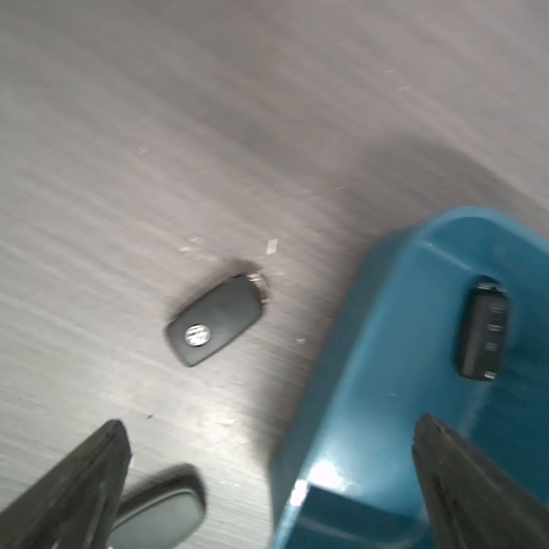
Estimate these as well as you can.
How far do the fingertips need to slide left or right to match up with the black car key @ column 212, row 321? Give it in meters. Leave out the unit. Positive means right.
-0.034
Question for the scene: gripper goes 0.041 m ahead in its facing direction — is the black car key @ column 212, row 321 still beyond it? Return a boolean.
True
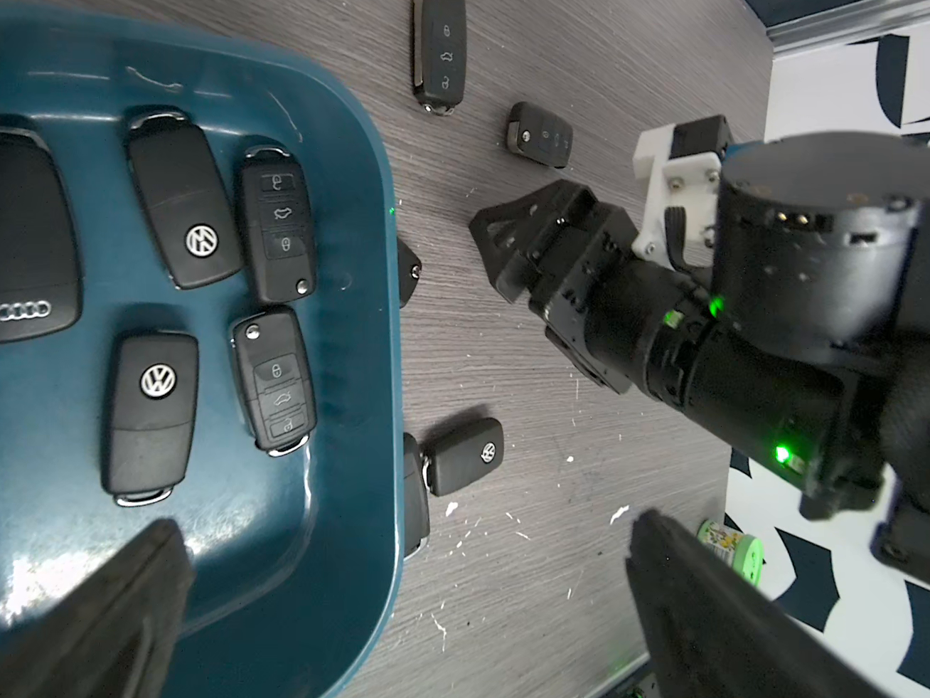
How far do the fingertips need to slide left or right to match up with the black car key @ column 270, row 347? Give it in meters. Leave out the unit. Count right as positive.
-0.061
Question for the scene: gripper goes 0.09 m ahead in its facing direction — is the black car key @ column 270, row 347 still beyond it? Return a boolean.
True
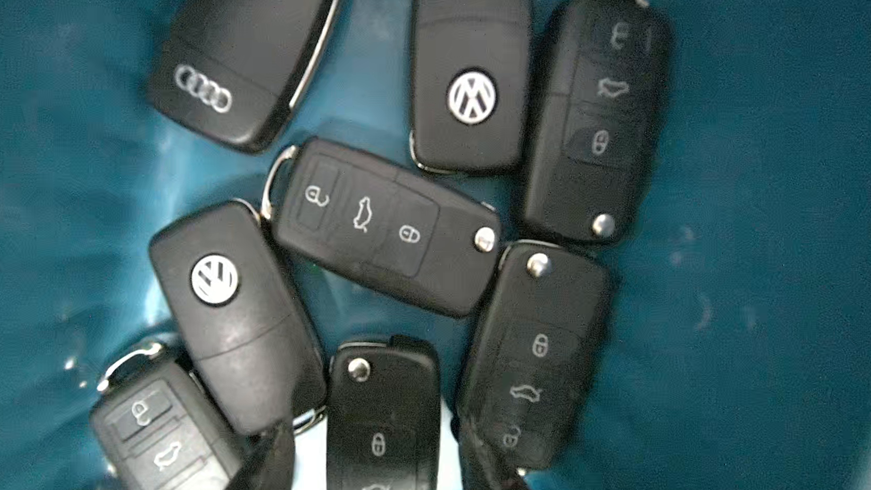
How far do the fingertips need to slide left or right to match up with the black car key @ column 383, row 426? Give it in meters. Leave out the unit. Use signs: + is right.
-0.002
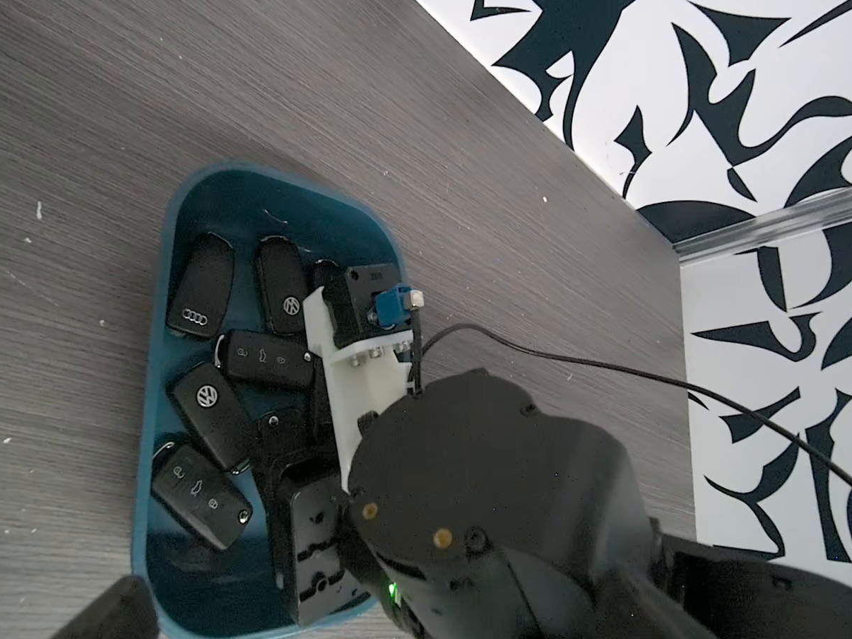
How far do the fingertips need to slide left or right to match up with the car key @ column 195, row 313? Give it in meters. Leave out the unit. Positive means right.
-0.105
